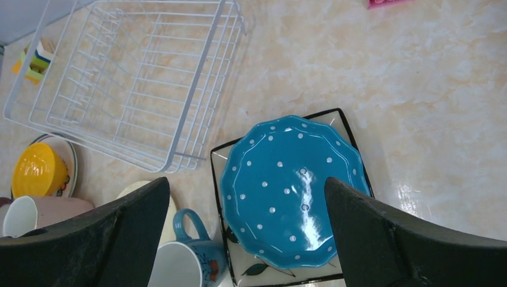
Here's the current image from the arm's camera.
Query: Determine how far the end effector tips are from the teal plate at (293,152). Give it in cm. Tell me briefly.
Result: Around 21.7 cm, I'd say.
